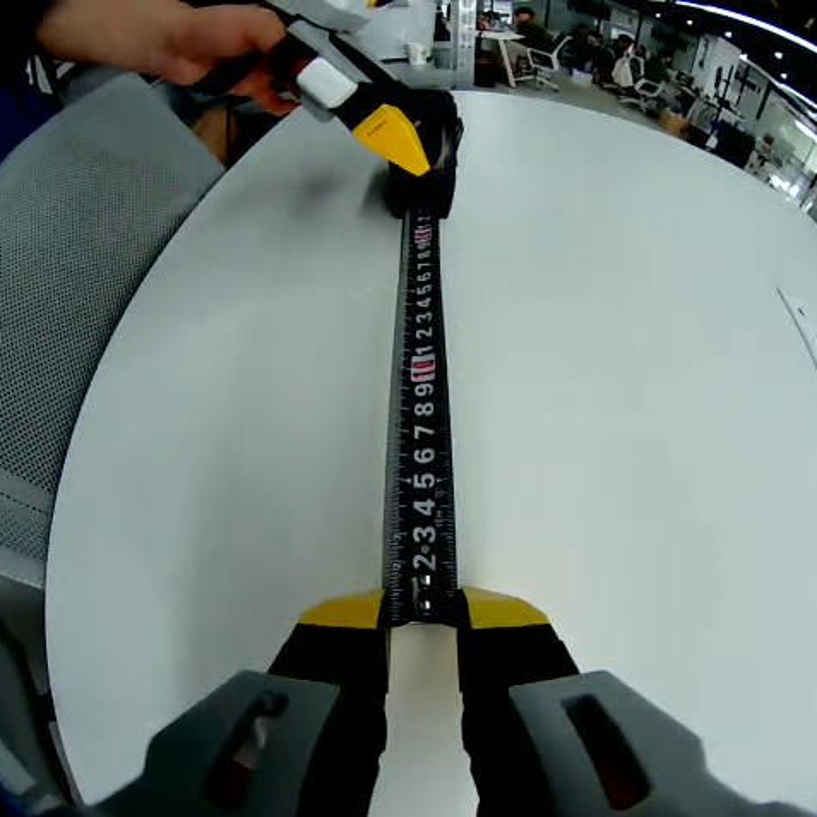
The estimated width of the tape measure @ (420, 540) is 0.02 m.
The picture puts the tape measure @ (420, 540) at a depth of 0.12 m.
